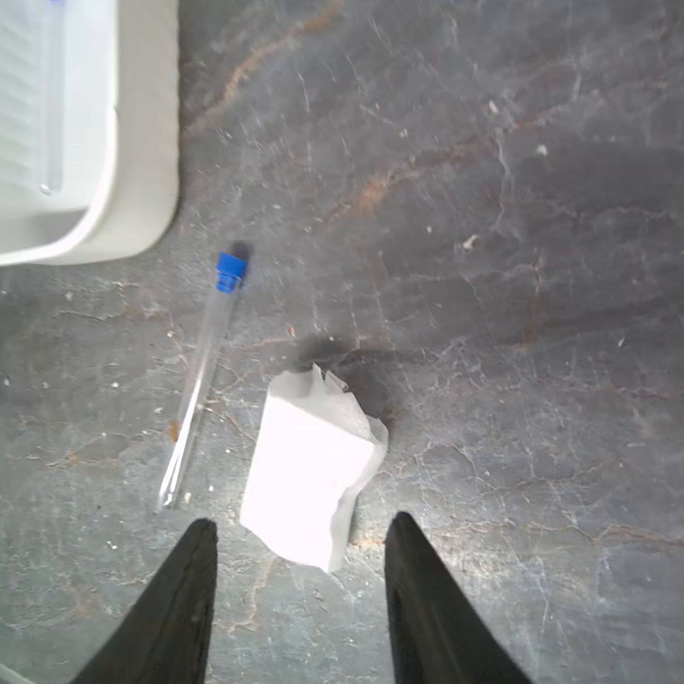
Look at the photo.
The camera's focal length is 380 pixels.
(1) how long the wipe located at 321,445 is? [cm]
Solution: 8.3 centimeters.
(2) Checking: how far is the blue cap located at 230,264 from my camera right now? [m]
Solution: 0.222 meters.
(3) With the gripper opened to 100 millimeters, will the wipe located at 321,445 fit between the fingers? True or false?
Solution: True.
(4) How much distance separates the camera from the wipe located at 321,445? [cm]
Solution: 17.1 centimeters.
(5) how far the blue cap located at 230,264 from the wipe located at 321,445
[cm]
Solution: 10.9 centimeters.
